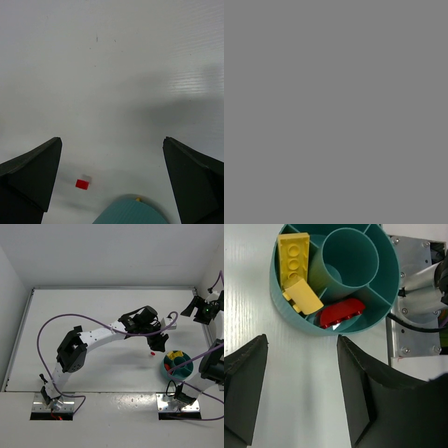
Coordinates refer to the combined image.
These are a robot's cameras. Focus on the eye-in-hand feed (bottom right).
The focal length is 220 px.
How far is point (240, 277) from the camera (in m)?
0.301
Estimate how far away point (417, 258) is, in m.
0.367
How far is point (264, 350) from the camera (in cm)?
14.4
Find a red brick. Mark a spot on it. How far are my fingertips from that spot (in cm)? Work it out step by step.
Where the fingertips would meet: pixel (301, 341), depth ≈ 14.9 cm
Red brick: pixel (341, 311), depth ≈ 26.7 cm
Forward = object depth - fingertip depth = 26.7 - 14.9 = 11.8 cm
Right of the fingertips ≈ 4.4 cm
Down from the fingertips ≈ -2.1 cm
Distance = √(forward² + right² + down²) = √(11.8² + 4.4² + (-2.1)²) = 12.8 cm
